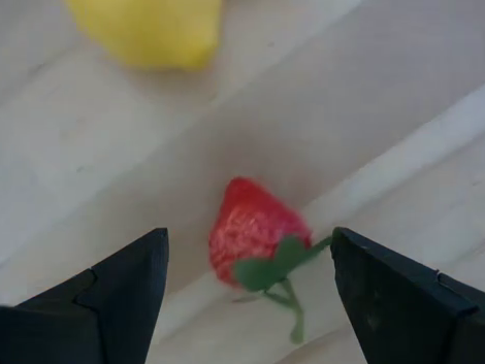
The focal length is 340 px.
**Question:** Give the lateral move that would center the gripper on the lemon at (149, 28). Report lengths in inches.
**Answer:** 1.1 in to the left

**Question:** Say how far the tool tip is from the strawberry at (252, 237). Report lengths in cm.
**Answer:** 1.4 cm

